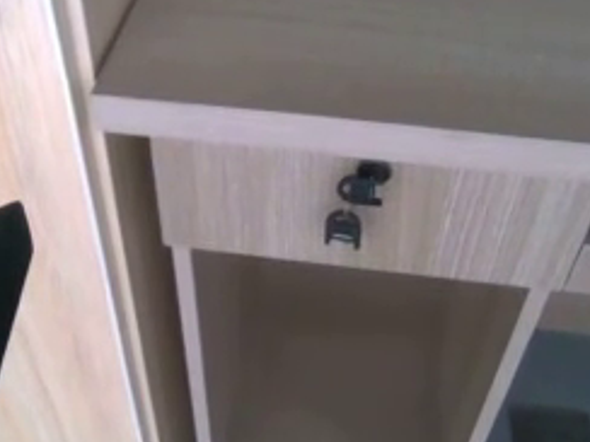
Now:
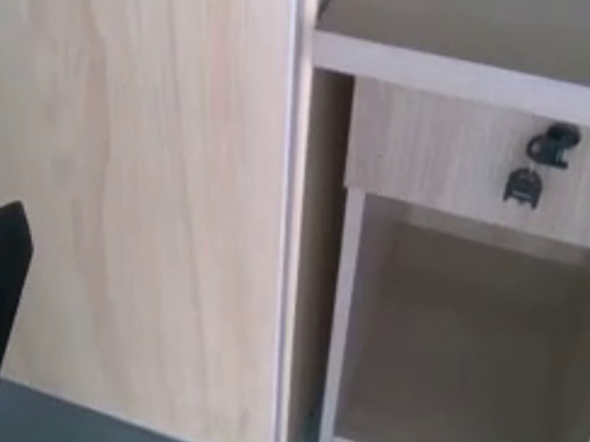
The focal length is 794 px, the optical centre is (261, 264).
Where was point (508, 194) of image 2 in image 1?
[329, 236]
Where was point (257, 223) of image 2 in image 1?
[81, 293]
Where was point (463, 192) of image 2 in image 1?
[285, 238]
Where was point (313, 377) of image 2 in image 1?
[185, 425]
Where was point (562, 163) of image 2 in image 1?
[376, 200]
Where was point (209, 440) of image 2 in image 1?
out of view
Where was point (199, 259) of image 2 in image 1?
[30, 336]
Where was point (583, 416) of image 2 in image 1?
[457, 424]
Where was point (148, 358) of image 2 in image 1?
[3, 439]
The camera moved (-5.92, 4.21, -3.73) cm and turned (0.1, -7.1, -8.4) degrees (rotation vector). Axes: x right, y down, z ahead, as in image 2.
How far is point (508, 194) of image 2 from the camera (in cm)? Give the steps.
Match in image 1: (329, 236)
Lens distortion: small
Corrected for the turn = (329, 236) rotated by (-0.1, 7.1, 8.4) degrees = (433, 255)
Disparity in x = 433 - 508 = -75 px
Pixels from centre = 433 - 261 = 172 px
Depth = (focal length * move right - pixels from centre * move ahead) / disparity = (794 * (-5.92) - 172 * (-3.73)) / (-75) = (-4700.48 - (-641.56)) / (-75) = -4058.92 / (-75) = 54.1 cm
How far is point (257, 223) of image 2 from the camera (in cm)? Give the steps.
Match in image 1: (81, 293)
Lens distortion: small
Corrected for the turn = (81, 293) rotated by (-0.1, 7.1, 8.4) degrees = (179, 275)
Disparity in x = 179 - 257 = -78 px
Pixels from centre = 179 - 261 = -82 px
Depth = (focal length * move right - pixels from centre * move ahead) / disparity = (794 * (-5.92) - (-82) * (-3.73)) / (-78) = (-4700.48 - 305.86) / (-78) = -5006.34 / (-78) = 64.2 cm
